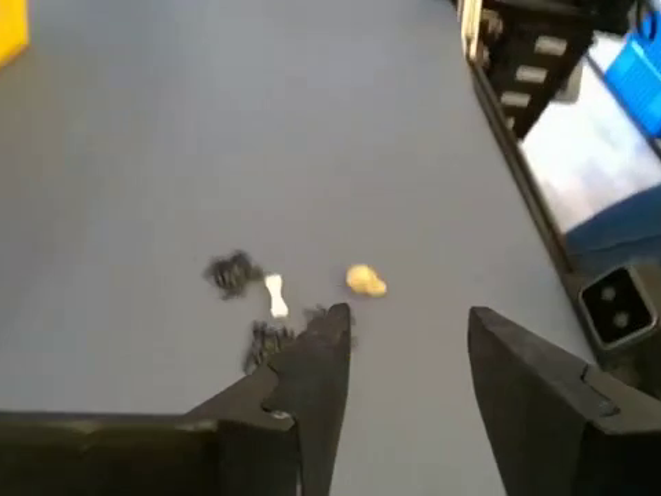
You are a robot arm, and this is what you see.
What's the difference between how far pixel column 311, row 237 is and how far pixel column 285, row 386 is from the camera? Answer in millimetres. No need to be exact. Reply in plain English.
Answer: 224 millimeters farther.
Distance between pixel column 563, row 455 and pixel column 468, row 474 please
Answer in millimetres. No need to be exact. Reply in plain English.
Answer: About 189 millimeters, straight-line.
Which of pixel column 4, row 88 and pixel column 563, row 455 is at the greater distance from the camera? Reply in plain English.
Answer: pixel column 4, row 88
Please tell me the depth of pixel column 375, row 252 as seen from the camera. Answer in millimetres. No need to be exact. Reply in plain English.
Answer: Depth: 293 millimeters.
Are the camera and pixel column 468, row 474 separated by more than 500 millimeters? (Y/N)
Answer: N
